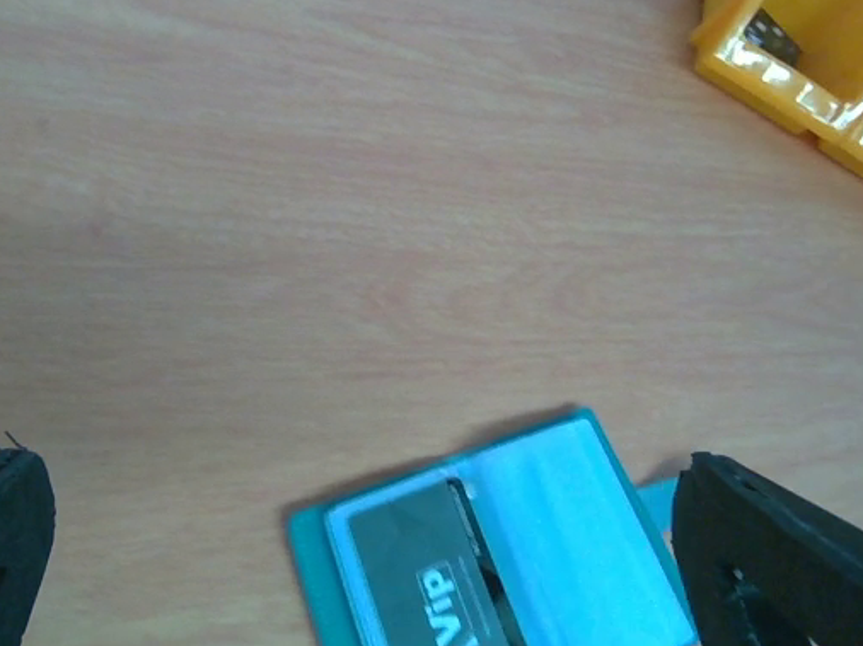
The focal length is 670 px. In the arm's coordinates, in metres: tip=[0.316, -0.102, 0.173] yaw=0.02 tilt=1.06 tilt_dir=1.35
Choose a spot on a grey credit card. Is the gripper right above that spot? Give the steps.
Grey credit card: pixel (418, 544)
Where the gripper would land: (173, 588)
Error right in the picture ≈ 0.087 m
Error up in the picture ≈ 0.017 m
Picture right, in the arm's axes = (cos(yaw), sin(yaw)) = (cos(0.02), sin(0.02)) = (1.000, 0.020)
Picture up, in the arm's axes = (-sin(yaw), cos(yaw)) = (-0.020, 1.000)
Move = error right * picture right + error up * picture up = 0.087 * (1.000, 0.020) + 0.017 * (-0.020, 1.000) = (0.087, 0.019) m
Target = tip + move = (0.316, -0.102) + (0.087, 0.019) = (0.403, -0.083) m
Length of the move = sqrt(0.087^2 + 0.019^2) = 0.089 m
Lined up (within 0.02 m)? 0.089 >= 0.02, so no
